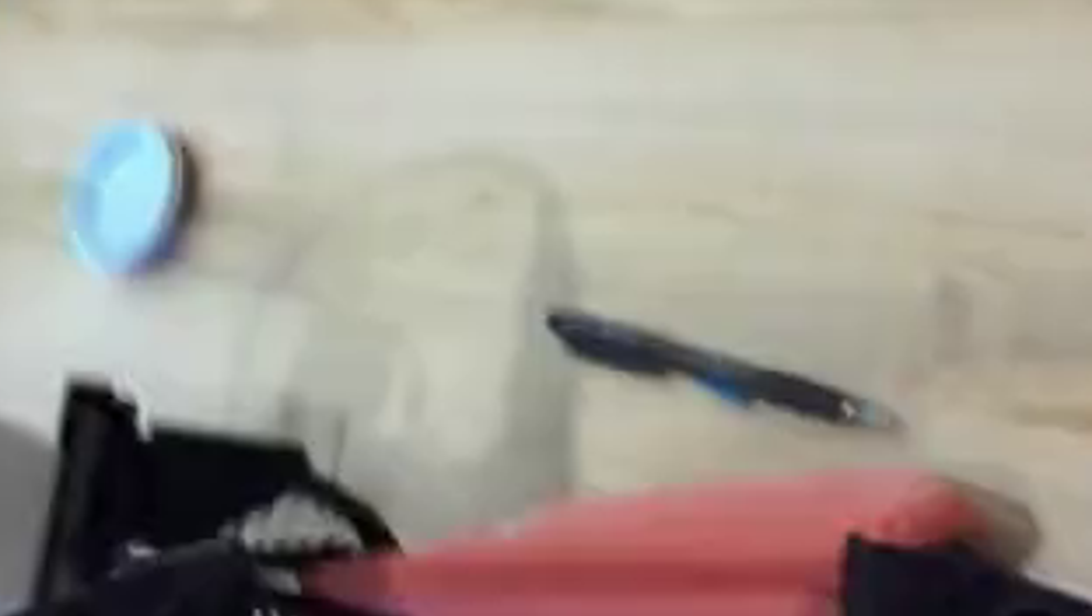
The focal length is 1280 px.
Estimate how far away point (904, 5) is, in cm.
44.6
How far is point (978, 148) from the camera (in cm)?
42.5
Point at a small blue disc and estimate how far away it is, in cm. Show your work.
Position in the image: (134, 197)
Edges: (131, 120), (131, 278)
Apparent span = 278 - 120 = 158 px
Actual span ≈ 8.3 cm
Depth = focal length × actual span / apparent span = 1280 × 8.3 / 158 = 67.2 cm
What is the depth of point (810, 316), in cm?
44.9
